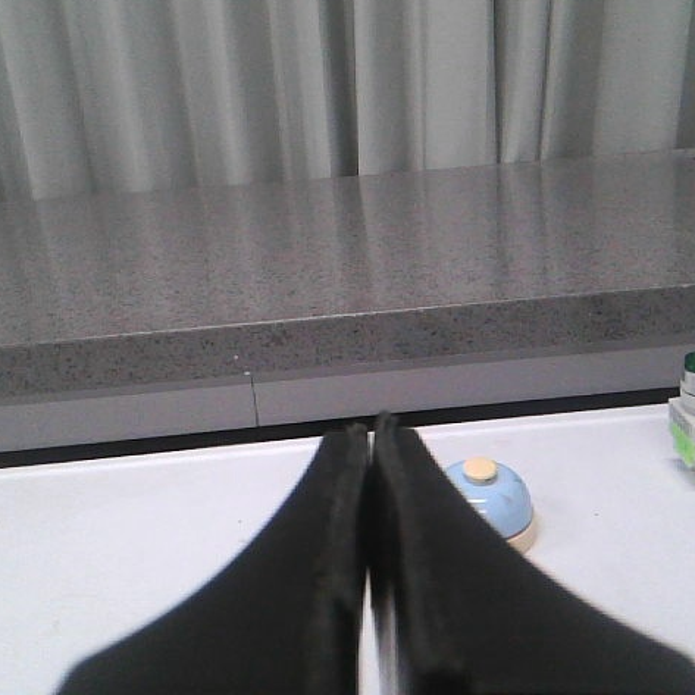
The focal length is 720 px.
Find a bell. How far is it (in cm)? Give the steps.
Pixel: (495, 501)
Endpoints: (464, 460), (531, 526)
Size in the image = sqrt((531 - 464)**2 + (526 - 460)**2) = 94 px
Physical size ~ 5.1 cm
Depth = focal length * physical size / size in the image = 720 * 5.1 / 94 = 39.1 cm
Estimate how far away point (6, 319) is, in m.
0.563
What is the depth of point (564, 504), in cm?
44.5
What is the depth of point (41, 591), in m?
0.406
